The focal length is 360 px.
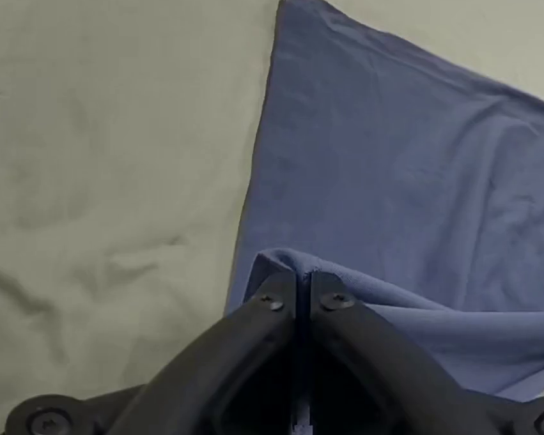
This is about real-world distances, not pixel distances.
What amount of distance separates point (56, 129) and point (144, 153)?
2.35 inches

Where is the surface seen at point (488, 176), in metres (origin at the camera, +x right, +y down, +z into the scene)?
(0.195, -0.028, 0.290)

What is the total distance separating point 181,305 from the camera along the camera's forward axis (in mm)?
186

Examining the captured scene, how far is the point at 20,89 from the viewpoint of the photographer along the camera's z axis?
19.6cm

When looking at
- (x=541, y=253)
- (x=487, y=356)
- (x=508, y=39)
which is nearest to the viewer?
(x=487, y=356)

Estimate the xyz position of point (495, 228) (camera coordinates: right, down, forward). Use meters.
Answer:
(0.185, 0.019, 0.270)

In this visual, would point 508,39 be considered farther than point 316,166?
Yes

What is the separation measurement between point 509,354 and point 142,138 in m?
0.25

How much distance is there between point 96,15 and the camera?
9.34 inches

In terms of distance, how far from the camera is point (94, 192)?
7.57 inches

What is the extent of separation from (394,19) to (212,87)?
0.848 feet

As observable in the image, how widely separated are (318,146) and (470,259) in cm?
14.5

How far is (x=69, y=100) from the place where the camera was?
20.6cm

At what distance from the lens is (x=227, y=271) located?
20.1cm

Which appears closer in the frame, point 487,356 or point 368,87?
point 487,356

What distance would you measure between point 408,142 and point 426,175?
0.03 metres

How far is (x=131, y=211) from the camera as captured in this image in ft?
0.64

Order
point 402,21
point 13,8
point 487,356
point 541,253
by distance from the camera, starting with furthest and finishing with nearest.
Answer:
point 402,21 → point 541,253 → point 13,8 → point 487,356

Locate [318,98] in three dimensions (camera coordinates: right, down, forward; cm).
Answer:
(3.6, -9.2, 26.9)

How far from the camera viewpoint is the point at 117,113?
214 mm

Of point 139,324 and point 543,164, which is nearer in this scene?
point 139,324

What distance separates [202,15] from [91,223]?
7.83 inches

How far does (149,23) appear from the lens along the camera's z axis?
251 millimetres
